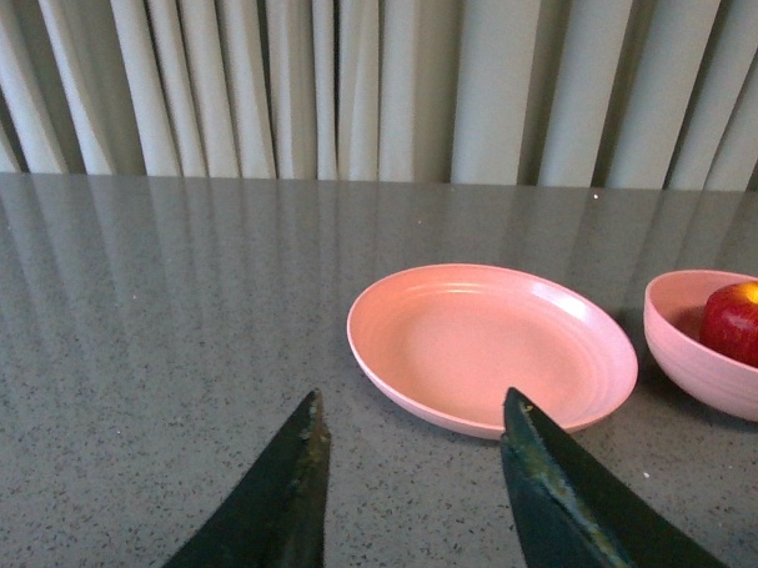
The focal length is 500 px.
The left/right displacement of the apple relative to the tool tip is 0.229 m to the right.
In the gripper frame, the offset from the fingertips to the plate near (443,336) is 0.056 m to the right, 0.151 m down and 0.234 m forward.
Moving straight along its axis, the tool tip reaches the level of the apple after 0.184 m.
